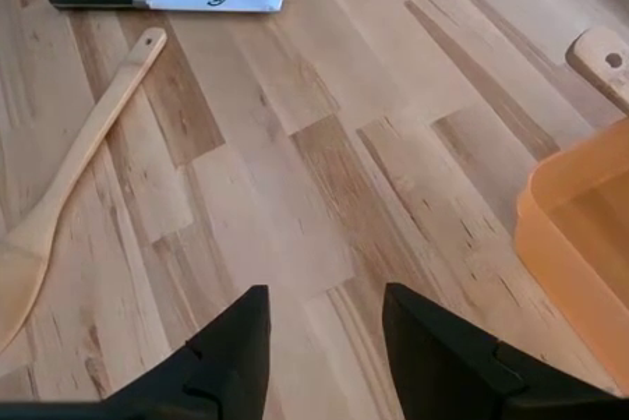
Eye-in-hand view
Tell me if the gripper is on the right or left side of the slotted wooden spoon seen at (x=0, y=286) as shown in the photo.
A. right
B. left
Answer: A
Left or right: in which direction does the orange shallow tray seen at (x=621, y=215) need to move to be horizontally centred, with the camera kept still?
A. right
B. left
Answer: B
With the slotted wooden spoon seen at (x=0, y=286) as the reference, is the orange shallow tray seen at (x=621, y=215) down or up on screen?
A. down
B. up
Answer: B
Considering only horizontal position, should the wooden handle seen at (x=605, y=60) be moved right or left to be centred in the frame?
A. right
B. left
Answer: B
Determine whether the slotted wooden spoon seen at (x=0, y=286) is down or up from the wooden handle seen at (x=605, y=60) in the image.
A. up
B. down
Answer: B
